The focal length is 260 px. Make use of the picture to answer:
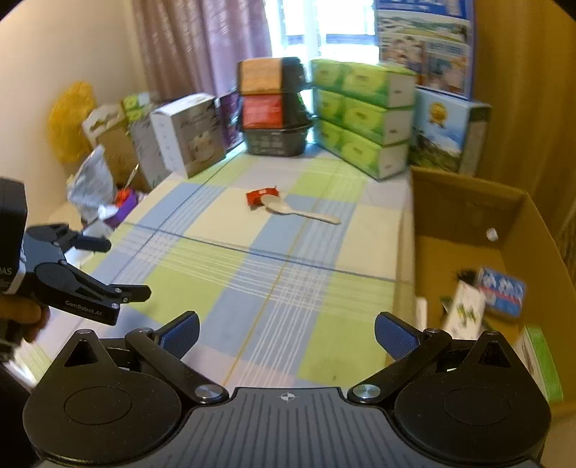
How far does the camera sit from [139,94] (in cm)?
115.0

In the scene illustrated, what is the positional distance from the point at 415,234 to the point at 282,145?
394 millimetres

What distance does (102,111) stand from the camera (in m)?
1.135

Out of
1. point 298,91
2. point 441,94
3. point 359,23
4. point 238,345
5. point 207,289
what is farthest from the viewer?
point 359,23

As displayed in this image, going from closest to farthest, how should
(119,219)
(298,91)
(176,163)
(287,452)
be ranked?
(287,452) < (298,91) < (176,163) < (119,219)

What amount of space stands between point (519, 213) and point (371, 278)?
0.281 m

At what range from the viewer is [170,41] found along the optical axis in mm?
1267

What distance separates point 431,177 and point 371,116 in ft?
0.702

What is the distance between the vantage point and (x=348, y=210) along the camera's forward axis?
497 mm

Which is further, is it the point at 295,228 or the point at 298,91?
the point at 298,91

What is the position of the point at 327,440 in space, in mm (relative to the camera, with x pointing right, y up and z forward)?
(8, -37, 42)

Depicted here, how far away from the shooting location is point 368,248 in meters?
0.426

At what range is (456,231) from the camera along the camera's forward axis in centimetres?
39.1

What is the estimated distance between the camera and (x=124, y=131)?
1002 mm

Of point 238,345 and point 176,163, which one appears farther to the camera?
point 176,163

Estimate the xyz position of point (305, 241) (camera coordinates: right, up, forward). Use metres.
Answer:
(0.030, 0.013, 0.450)

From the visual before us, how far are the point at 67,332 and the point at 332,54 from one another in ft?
5.944

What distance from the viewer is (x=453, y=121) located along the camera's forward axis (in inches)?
16.80

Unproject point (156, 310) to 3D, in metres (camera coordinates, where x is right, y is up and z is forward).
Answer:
(-0.199, -0.092, 0.372)

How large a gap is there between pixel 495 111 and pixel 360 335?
0.657 metres

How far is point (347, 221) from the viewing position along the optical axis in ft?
1.559

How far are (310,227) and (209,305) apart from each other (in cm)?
21.6
